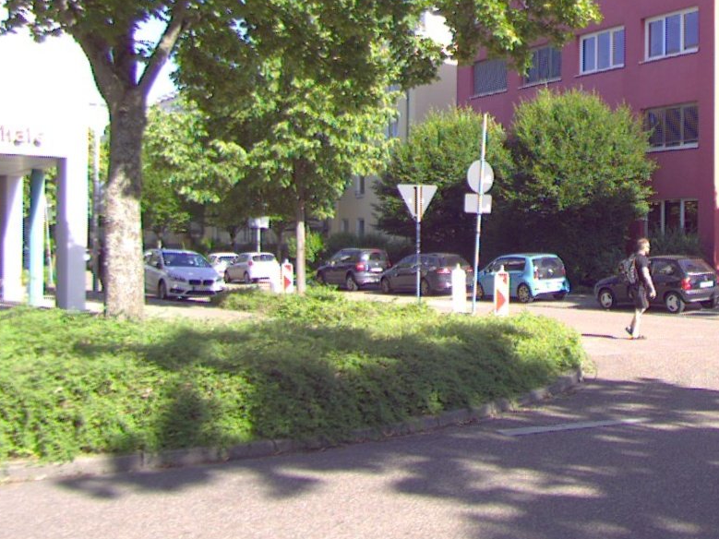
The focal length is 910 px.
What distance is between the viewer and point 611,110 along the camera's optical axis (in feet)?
104

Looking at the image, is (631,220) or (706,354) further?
(631,220)

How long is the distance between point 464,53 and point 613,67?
82.3ft

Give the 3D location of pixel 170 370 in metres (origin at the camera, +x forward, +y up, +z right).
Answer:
(7.41, -0.74, -1.41)

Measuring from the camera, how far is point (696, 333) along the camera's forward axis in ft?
50.5

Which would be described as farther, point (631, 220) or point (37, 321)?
point (631, 220)

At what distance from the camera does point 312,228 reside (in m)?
51.5

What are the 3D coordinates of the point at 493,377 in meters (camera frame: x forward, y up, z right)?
(9.08, -1.04, 1.35)

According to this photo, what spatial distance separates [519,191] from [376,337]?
22.9 metres

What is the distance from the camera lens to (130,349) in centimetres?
769

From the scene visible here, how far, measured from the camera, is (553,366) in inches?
404

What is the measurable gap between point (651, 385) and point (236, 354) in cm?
452

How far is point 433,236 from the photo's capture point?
38.3m

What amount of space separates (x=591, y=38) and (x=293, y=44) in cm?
2711

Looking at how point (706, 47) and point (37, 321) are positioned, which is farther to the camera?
point (706, 47)

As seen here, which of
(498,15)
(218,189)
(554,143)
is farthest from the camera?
(554,143)

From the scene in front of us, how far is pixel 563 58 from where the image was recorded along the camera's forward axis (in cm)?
3717

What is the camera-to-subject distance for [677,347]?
1312 cm

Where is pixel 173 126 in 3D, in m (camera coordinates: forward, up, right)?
(21.32, 3.09, -4.03)

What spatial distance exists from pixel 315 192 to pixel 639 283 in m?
9.33

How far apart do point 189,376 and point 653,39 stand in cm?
3063

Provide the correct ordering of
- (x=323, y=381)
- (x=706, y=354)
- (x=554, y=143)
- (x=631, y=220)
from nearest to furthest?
(x=323, y=381) < (x=706, y=354) < (x=554, y=143) < (x=631, y=220)

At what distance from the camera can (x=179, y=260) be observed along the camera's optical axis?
2880 centimetres
